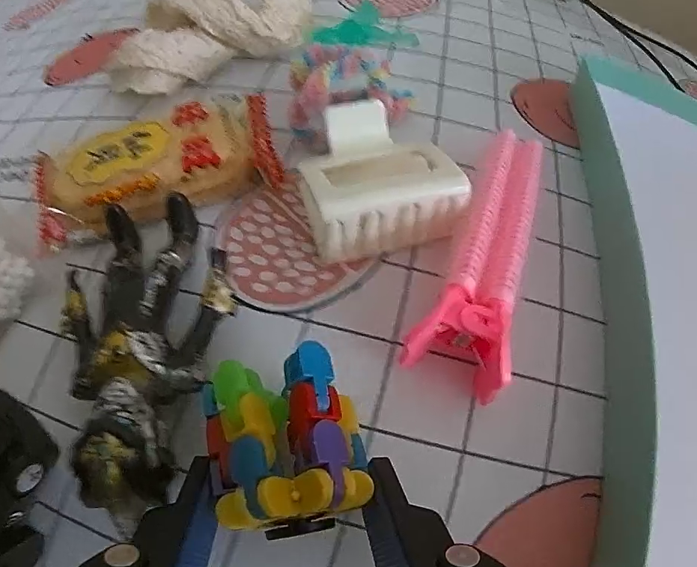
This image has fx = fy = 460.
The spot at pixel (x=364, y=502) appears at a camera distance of 0.10m.
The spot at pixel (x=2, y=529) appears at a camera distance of 0.09m.
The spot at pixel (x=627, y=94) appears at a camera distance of 0.21m.
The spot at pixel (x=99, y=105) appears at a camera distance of 0.22m.
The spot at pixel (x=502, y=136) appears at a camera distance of 0.17m.
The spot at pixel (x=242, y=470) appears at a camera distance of 0.09m.
